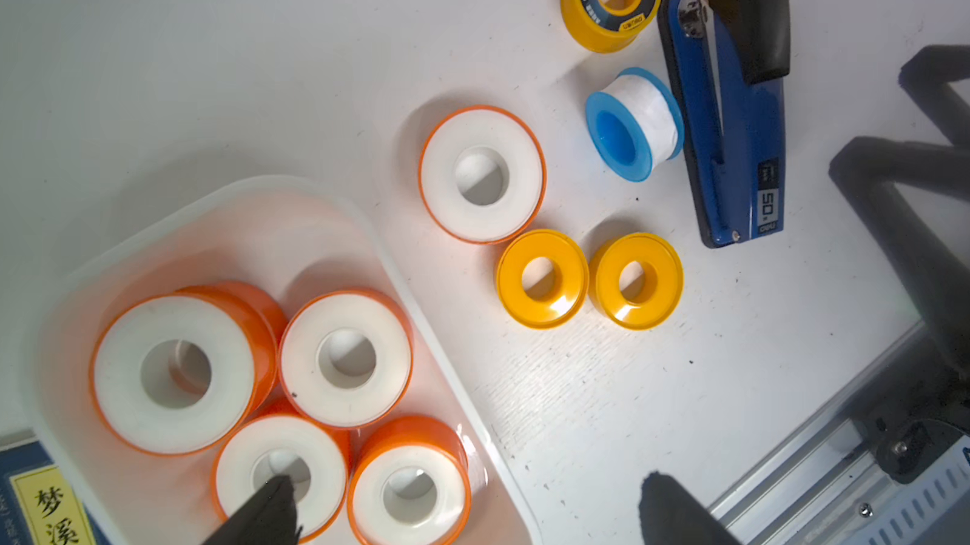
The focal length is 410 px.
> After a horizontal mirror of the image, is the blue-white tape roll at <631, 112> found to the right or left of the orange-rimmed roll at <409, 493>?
left
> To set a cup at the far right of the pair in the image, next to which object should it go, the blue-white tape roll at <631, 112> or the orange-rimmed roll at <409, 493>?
the blue-white tape roll
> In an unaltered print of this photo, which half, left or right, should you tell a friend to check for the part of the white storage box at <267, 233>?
left
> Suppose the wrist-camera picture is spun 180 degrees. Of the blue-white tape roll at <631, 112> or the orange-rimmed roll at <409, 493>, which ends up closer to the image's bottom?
the blue-white tape roll
